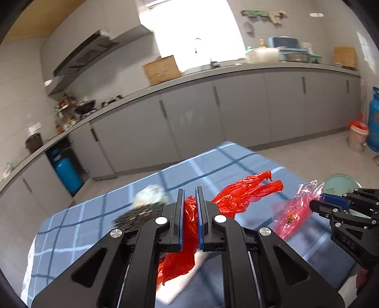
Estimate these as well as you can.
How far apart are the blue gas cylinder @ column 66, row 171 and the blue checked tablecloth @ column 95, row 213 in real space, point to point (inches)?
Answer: Just about 59.1 inches.
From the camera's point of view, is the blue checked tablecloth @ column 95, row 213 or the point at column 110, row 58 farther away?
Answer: The point at column 110, row 58 is further away.
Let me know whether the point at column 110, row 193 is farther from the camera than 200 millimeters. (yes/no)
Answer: yes
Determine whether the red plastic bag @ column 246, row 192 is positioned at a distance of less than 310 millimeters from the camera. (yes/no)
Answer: yes
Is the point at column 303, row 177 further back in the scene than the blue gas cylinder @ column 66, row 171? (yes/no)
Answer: no
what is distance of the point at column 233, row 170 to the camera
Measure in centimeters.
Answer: Roughly 37.8 centimeters from the viewpoint.
